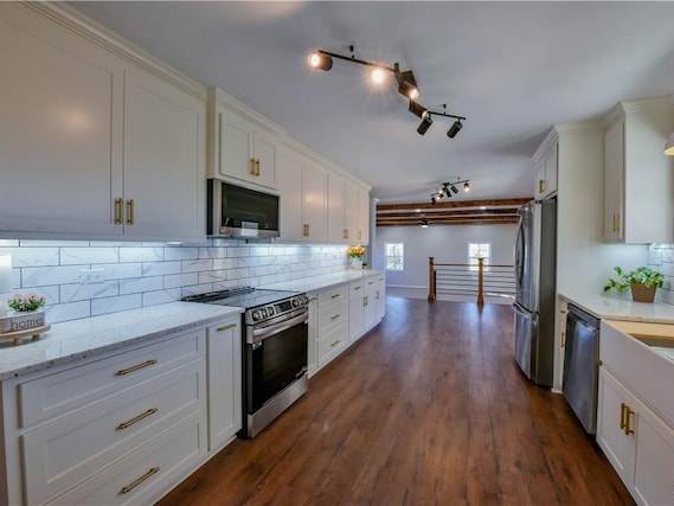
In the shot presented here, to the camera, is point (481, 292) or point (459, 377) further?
point (481, 292)

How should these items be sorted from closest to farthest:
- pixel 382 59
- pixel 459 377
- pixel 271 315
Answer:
1. pixel 382 59
2. pixel 271 315
3. pixel 459 377

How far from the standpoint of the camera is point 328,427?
7.82 feet

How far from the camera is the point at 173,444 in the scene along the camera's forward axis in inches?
69.7

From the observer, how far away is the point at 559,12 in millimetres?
1458

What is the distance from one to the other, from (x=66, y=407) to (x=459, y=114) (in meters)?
3.09

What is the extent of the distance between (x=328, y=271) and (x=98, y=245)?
3.26m

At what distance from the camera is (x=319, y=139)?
335 cm

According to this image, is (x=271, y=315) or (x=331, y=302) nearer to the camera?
(x=271, y=315)

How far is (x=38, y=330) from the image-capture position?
4.97ft

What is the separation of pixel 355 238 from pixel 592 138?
129 inches

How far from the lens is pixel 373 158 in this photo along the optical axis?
3980mm

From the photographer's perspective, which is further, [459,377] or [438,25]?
[459,377]

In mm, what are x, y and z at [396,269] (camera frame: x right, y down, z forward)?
(2248, 622, 11706)

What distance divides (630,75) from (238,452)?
3.58 m

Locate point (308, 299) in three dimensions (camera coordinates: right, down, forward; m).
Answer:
(-0.27, 0.45, 3.05)

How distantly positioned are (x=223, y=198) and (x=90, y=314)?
1.11 m

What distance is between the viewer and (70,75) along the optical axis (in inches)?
63.8

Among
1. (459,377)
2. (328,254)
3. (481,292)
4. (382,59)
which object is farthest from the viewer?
(481,292)

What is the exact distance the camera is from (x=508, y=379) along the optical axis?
10.3 feet

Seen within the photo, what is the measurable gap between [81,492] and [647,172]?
3.98 m

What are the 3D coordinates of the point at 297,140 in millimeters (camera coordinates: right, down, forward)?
(-411, -1209, 3405)

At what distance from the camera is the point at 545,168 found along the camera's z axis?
3.33m
